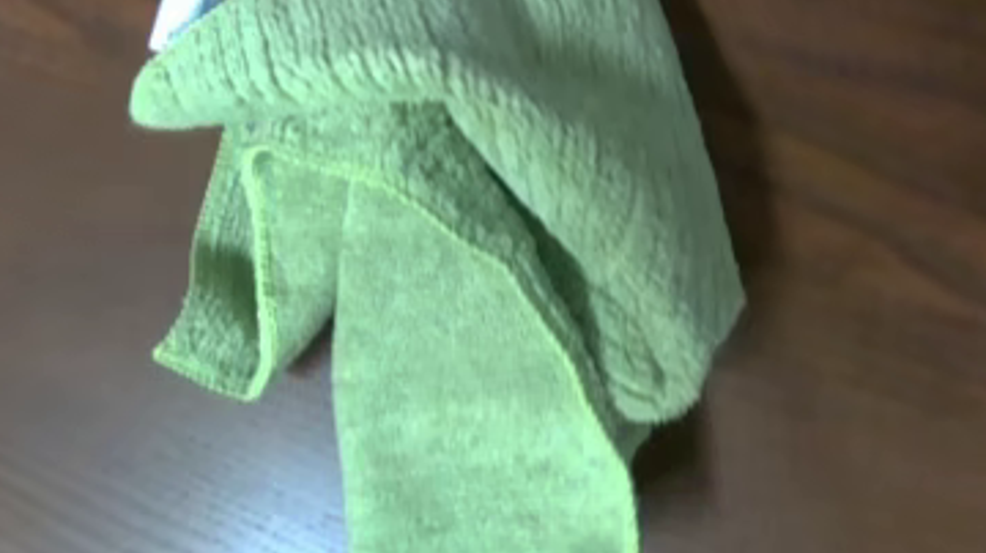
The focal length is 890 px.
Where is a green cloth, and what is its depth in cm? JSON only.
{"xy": [466, 198], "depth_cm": 20.3}
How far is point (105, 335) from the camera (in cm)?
29.4
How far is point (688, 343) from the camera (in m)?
0.20
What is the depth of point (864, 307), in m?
0.24
